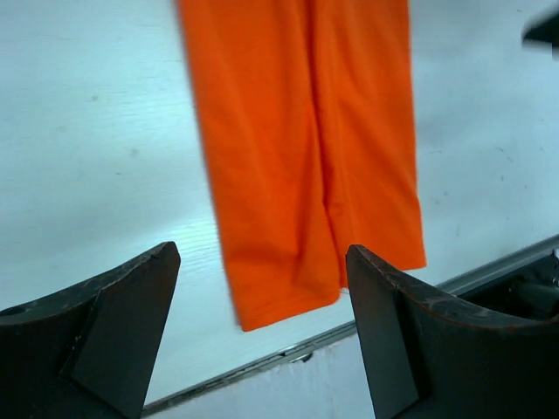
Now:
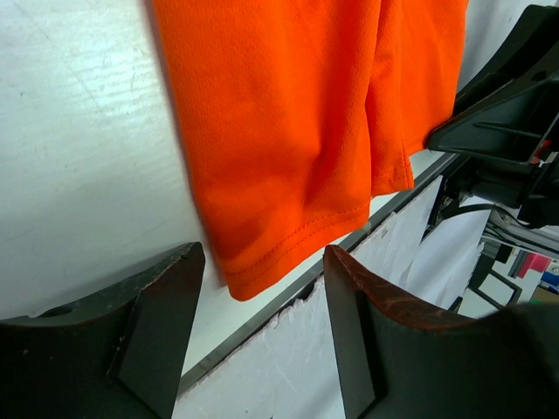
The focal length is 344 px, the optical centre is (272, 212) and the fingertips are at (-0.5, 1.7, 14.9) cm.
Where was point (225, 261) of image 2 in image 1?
[238, 305]
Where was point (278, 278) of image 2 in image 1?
[274, 321]
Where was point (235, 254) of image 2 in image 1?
[244, 301]
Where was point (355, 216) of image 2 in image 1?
[325, 296]
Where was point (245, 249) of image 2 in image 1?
[250, 299]
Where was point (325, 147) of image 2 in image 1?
[301, 251]
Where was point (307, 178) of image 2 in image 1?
[292, 268]
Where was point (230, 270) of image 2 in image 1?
[242, 311]
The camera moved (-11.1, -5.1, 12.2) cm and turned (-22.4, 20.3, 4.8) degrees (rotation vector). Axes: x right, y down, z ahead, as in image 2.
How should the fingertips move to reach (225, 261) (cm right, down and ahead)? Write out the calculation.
In image 1: (238, 305)
Lens distortion: small
With the camera's turn undone = (238, 305) rotated by (22.4, -20.3, -4.8) degrees = (109, 177)
Shift in x = 109 - 225 = -116 px
Pixels from centre = 109 - 272 = -163 px
Depth = (focal length * move right - pixels from centre * move ahead) / shift = (344 * (-11.1) - (-163) * 12.2) / (-116) = (-3818.4 - (-1988.6)) / (-116) = -1829.8 / (-116) = 15.8 cm
Right of the camera = (x - centre x) * depth / focal length = (225 - 272) * 15.8 / 344 = -2.2 cm
Down from the camera = (y - centre y) * depth / focal length = (261 - 212) * 15.8 / 344 = 2.3 cm
From the fingertips = (right, down, depth) - fingertips = (-2.2, 2.3, 15.8) - (-0.5, 1.7, 14.9) = (-1.7, 0.6, 0.9) cm
Between the fingers? maybe
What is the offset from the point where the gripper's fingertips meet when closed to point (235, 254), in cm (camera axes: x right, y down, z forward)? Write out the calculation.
In image 1: (244, 301)
Lens distortion: small
With the camera's turn undone = (244, 301) rotated by (22.4, -20.3, -4.8) degrees = (116, 173)
Shift in x = 116 - 235 = -119 px
Pixels from centre = 116 - 272 = -156 px
Depth = (focal length * move right - pixels from centre * move ahead) / shift = (344 * (-11.1) - (-156) * 12.2) / (-119) = (-3818.4 - (-1903.2)) / (-119) = -1915.2 / (-119) = 16.1 cm
Right of the camera = (x - centre x) * depth / focal length = (235 - 272) * 16.1 / 344 = -1.7 cm
Down from the camera = (y - centre y) * depth / focal length = (254 - 212) * 16.1 / 344 = 2.0 cm
From the fingertips = (right, down, depth) - fingertips = (-1.7, 2.0, 16.1) - (-0.5, 1.7, 14.9) = (-1.2, 0.3, 1.2) cm
Between the fingers? maybe
